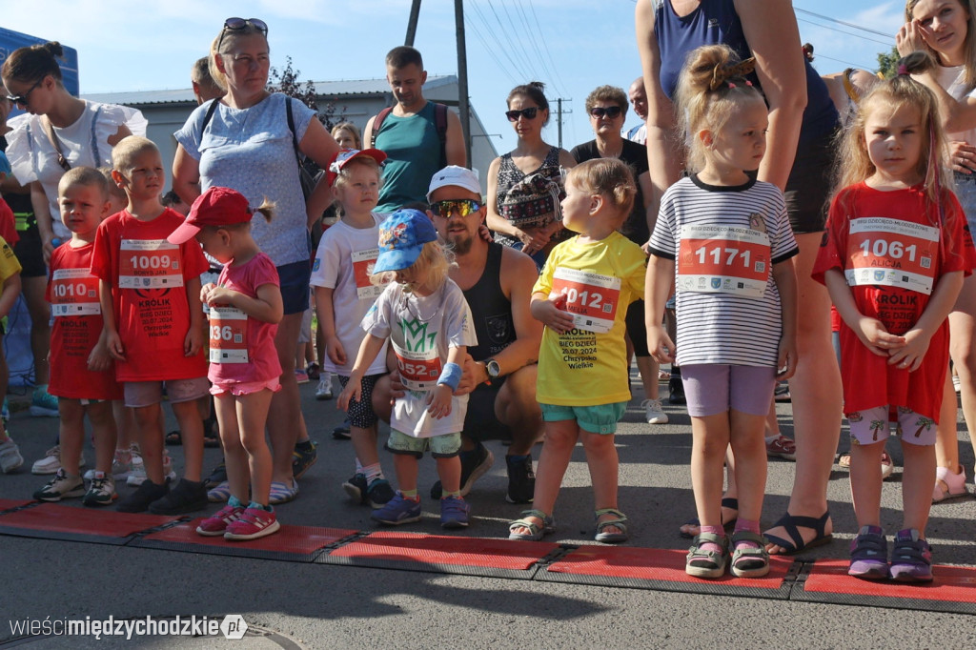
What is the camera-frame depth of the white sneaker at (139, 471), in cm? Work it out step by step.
Edges: (126, 475), (176, 475)
True size across the line of sight ≈ 25.7 cm
Size in the image = 176 - 126 = 50 px
Focal length ≈ 1010 px
Distance from the camera = focal length · true size / size in the image = 1010 · 25.7 / 50 = 519.1 cm
